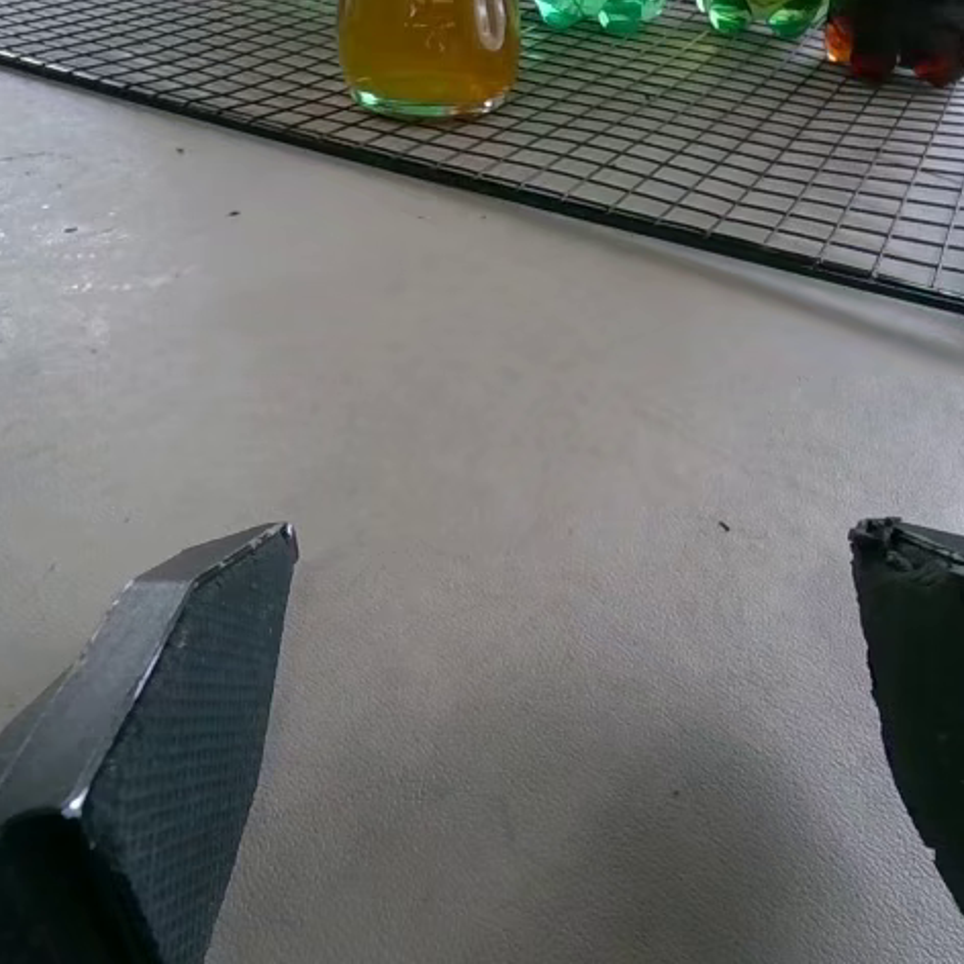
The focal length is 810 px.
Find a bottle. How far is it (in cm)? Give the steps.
Location: (427, 50)
Edges: (340, 51), (517, 51)
Span in the image = 517 − 340 = 177 px
Actual span ≈ 5.5 cm
Distance from the camera = focal length × actual span / span in the image = 810 × 5.5 / 177 = 25.2 cm
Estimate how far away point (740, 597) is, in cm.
12.3
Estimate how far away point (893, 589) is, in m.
0.090
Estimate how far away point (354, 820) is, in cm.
9.6
